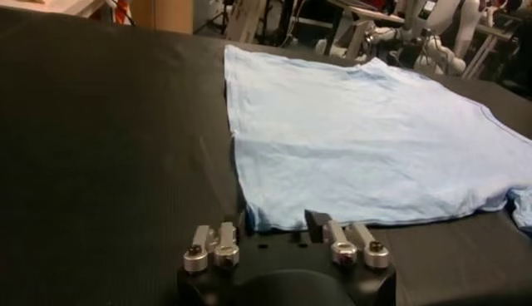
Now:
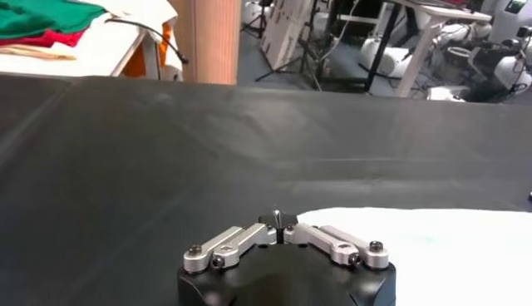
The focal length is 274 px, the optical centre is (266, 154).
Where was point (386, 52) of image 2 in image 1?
[332, 50]
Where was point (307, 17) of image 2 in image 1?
[261, 14]
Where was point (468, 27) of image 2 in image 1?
[395, 30]
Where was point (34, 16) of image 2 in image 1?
out of view
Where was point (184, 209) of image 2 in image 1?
[116, 73]
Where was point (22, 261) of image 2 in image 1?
[20, 77]
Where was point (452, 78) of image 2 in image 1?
hidden
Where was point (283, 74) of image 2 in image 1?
hidden
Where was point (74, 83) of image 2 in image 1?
[43, 15]
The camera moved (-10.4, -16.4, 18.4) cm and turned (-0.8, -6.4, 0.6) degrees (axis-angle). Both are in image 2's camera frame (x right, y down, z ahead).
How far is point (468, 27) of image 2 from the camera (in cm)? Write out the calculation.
Match in image 1: (395, 30)
Lens distortion: small
Without the rotation = (395, 30) rotated by (0.8, 6.4, -0.6) degrees = (434, 16)
Parallax in x = 434 - 468 = -34 px
Pixels from centre = 434 - 266 = 168 px
Depth = (focal length × move right - pixels from centre × move ahead) / parallax = (274 × (-10.4) - 168 × 18.4) / (-34) = (-2849.6 - 3091.2) / (-34) = -5940.8 / (-34) = 174.7 cm
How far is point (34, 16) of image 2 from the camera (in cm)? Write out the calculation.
Match in image 1: out of view, so can't triangulate
Depth ≈ 38.5 cm
